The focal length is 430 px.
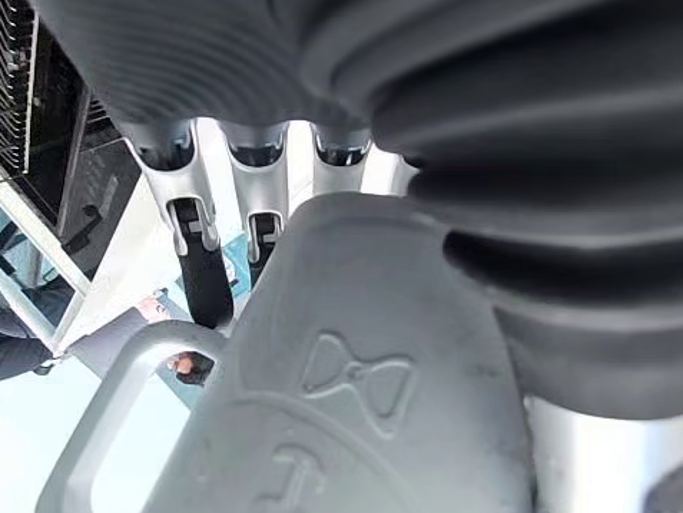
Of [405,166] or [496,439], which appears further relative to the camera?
[405,166]

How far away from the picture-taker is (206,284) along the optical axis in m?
0.145

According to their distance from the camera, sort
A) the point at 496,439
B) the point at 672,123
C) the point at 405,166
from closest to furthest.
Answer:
the point at 672,123, the point at 496,439, the point at 405,166

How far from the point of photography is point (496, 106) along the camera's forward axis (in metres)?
0.052

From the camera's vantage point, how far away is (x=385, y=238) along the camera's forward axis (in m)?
0.085

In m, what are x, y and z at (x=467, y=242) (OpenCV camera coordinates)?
(0.019, -0.002, 0.064)

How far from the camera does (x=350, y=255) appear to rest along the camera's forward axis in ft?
0.278

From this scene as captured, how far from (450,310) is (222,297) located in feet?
0.296

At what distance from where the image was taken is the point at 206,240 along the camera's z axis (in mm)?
144

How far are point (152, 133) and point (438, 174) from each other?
0.073 meters

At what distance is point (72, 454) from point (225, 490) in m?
0.055

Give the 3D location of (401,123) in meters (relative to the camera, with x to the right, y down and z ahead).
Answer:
(0.009, -0.019, 0.062)

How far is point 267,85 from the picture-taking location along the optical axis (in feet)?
0.255

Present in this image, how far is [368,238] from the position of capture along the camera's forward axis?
8.6 centimetres

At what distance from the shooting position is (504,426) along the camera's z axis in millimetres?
72

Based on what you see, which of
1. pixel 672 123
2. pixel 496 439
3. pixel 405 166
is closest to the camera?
pixel 672 123

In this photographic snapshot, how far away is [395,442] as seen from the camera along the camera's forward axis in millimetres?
71

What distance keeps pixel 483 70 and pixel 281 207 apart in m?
0.111

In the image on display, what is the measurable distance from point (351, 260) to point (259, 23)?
42 mm

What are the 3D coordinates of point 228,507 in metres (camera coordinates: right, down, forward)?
(-0.019, 0.043, 0.072)

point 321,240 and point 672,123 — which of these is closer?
point 672,123

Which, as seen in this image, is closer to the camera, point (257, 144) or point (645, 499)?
point (645, 499)

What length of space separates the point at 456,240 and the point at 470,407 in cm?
3.0
